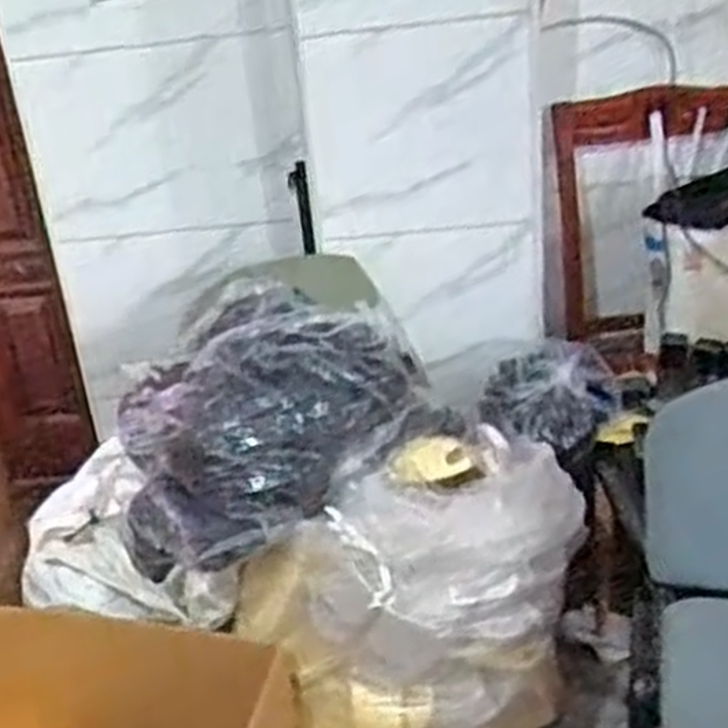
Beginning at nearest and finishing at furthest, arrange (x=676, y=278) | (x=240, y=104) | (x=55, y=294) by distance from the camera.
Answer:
(x=676, y=278) → (x=240, y=104) → (x=55, y=294)

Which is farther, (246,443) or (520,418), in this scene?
(520,418)

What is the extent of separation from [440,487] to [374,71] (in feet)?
2.457

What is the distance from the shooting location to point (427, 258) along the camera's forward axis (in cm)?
193.1

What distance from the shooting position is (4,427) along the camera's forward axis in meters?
2.345

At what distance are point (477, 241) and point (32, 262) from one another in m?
0.984

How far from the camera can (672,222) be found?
1.781 meters

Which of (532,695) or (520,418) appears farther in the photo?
(520,418)

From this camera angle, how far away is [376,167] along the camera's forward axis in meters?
1.905

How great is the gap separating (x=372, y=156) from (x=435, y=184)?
119 millimetres

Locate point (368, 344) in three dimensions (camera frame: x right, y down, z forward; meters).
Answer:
(0.006, -0.027, 1.622)

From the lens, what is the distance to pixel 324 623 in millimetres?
1513

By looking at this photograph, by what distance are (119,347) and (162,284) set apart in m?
0.163

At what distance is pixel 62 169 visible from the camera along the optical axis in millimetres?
2063

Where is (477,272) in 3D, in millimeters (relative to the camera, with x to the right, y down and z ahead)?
(199, -158, 1913)

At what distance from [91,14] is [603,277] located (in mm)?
1040

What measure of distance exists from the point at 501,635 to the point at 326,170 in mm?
880

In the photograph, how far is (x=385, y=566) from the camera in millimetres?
1450

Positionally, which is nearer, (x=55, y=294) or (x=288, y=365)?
(x=288, y=365)

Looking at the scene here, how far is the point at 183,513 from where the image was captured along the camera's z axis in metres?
1.511

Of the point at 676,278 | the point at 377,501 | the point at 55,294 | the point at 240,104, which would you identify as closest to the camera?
the point at 377,501

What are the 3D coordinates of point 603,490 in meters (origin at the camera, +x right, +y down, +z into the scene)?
(0.381, 0.203, 1.706)

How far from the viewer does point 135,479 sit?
1.778 m
